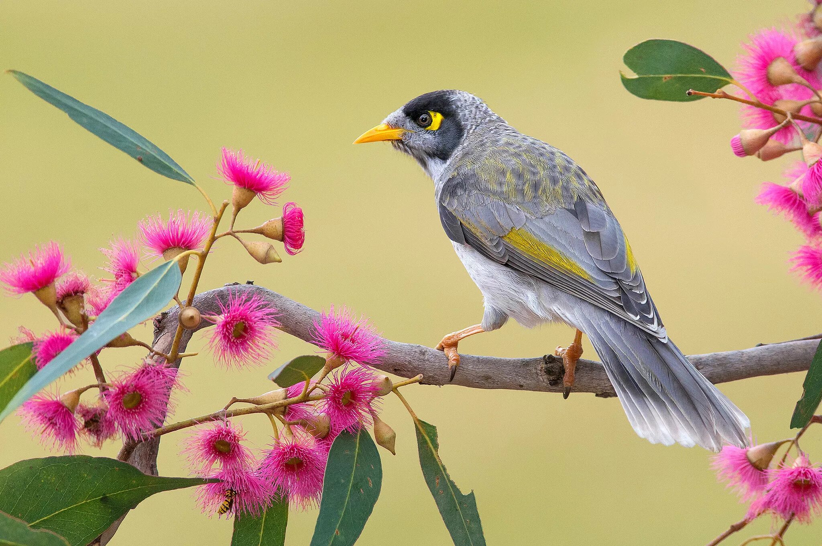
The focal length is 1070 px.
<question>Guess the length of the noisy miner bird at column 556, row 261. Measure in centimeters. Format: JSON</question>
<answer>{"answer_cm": 23.5}</answer>
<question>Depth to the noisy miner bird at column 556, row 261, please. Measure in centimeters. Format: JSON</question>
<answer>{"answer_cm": 52.2}</answer>
